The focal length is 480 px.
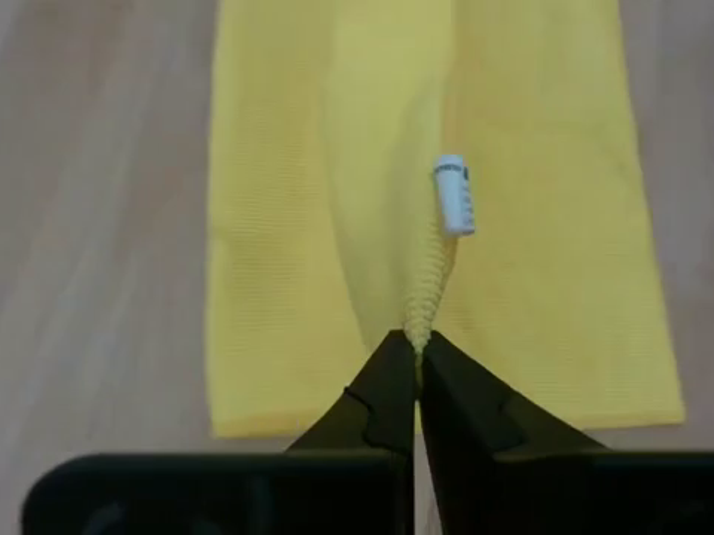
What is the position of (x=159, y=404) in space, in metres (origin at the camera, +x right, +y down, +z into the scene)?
(-0.079, 0.055, 0.193)

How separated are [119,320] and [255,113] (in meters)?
0.110

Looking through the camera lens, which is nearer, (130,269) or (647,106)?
(130,269)

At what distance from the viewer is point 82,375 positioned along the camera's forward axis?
19.2 cm

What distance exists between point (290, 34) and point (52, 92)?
0.113m

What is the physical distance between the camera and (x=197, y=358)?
200mm

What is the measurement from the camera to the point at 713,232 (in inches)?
9.88

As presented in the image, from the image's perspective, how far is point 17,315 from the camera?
195 millimetres

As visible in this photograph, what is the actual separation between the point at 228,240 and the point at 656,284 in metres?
0.209

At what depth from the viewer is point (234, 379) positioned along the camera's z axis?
0.197 meters

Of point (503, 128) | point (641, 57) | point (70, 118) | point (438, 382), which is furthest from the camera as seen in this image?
point (641, 57)

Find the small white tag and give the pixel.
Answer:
[452, 193]

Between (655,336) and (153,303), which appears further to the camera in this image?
(655,336)

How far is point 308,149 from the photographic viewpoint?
22.6 cm

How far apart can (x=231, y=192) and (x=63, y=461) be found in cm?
12.7

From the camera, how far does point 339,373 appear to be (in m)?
0.202

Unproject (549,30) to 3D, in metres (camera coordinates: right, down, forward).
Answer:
(0.109, -0.134, 0.268)

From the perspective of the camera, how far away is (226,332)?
202mm
